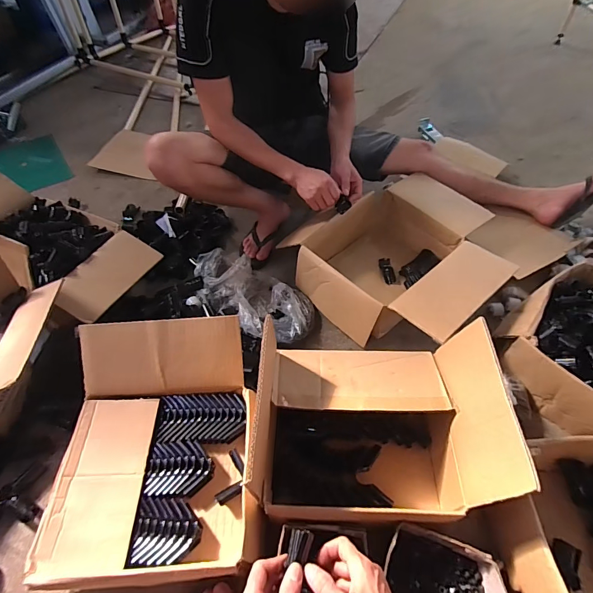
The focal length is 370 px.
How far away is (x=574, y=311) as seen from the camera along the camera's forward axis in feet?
2.554

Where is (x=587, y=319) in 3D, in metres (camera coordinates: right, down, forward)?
(0.588, 0.046, 0.757)

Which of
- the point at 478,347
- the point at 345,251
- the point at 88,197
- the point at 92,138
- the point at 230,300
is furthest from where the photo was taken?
the point at 92,138

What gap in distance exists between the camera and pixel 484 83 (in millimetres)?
1709

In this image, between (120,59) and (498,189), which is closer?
(498,189)

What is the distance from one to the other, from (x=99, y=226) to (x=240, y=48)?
0.586m

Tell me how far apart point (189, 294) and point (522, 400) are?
81.2 centimetres

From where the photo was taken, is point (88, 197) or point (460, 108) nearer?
point (88, 197)

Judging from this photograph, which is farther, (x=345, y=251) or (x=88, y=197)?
(x=88, y=197)

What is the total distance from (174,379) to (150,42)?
233.0 centimetres

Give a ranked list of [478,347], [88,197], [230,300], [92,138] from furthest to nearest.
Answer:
[92,138]
[88,197]
[230,300]
[478,347]

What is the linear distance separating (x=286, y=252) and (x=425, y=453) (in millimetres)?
627

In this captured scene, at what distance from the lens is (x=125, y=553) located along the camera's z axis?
1.846 ft

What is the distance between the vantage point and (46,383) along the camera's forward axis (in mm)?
825

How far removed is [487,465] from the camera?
546mm

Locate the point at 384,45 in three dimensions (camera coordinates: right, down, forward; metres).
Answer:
(0.481, -1.381, 2.008)

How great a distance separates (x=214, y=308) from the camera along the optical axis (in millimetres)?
955

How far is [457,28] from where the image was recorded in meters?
2.066

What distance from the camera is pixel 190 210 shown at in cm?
111.6

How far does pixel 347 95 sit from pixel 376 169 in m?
0.219

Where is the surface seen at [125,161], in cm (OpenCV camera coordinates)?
(-65.5, -51.8, 139.5)

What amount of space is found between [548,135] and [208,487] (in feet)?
5.309

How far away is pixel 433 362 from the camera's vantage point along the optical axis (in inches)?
27.64
